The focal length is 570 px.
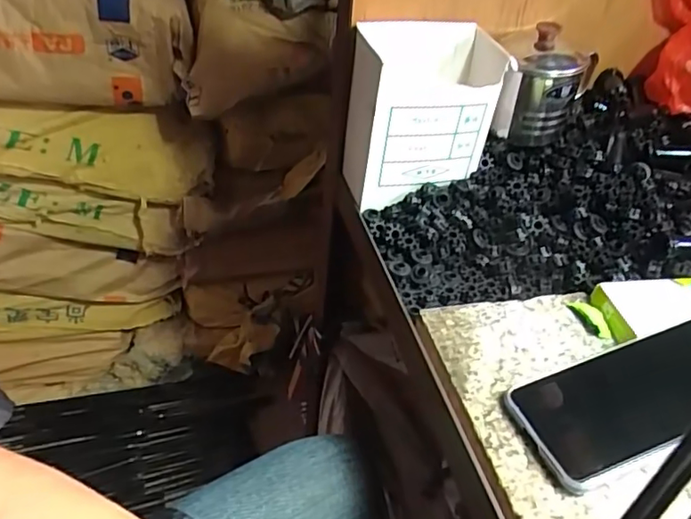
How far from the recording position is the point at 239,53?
3.160 feet

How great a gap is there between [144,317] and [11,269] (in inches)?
11.44

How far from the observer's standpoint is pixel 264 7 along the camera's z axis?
94.3cm

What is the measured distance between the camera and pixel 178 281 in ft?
4.03

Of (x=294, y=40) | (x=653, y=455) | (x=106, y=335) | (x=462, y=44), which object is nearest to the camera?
(x=653, y=455)

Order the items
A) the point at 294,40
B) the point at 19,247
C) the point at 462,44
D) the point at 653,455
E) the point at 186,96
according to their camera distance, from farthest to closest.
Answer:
the point at 19,247, the point at 294,40, the point at 186,96, the point at 462,44, the point at 653,455

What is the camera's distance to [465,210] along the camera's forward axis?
20.66 inches

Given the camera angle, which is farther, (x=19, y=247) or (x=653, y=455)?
(x=19, y=247)

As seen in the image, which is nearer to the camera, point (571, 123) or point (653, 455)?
point (653, 455)

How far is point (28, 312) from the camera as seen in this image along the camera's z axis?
120.9 cm

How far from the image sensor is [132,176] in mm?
1014

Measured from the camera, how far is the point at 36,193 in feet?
3.40

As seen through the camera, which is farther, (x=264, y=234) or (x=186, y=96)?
(x=264, y=234)

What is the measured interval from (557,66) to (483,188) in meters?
0.12

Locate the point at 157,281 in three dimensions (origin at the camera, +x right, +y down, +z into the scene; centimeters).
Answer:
(-40.3, 4.7, 122.9)

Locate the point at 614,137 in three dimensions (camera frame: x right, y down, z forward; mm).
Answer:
(258, -116, 549)

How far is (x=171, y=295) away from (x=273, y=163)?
0.43 meters

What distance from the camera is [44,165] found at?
970mm

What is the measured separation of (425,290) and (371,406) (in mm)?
394

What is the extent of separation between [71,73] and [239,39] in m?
0.27

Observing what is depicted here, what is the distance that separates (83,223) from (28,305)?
10.58 inches

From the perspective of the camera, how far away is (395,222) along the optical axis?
1.748ft

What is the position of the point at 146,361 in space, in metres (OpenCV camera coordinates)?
(-0.446, 0.229, 1.289)
